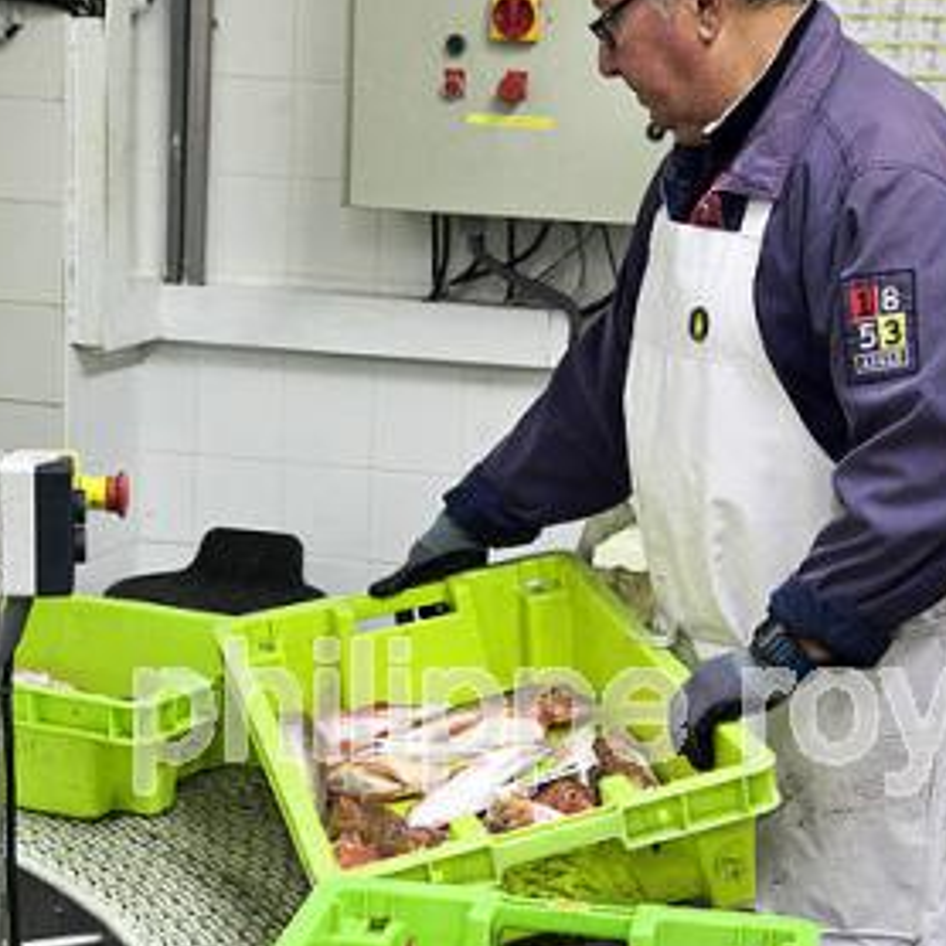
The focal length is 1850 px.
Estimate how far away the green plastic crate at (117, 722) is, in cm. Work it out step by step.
Opposite edges: (101, 596), (101, 819)
Actual size ≈ 25.3 cm
Apparent size = 819 - 596 = 223 px
Depth = focal length · actual size / apparent size = 1850 · 25.3 / 223 = 209.9 cm
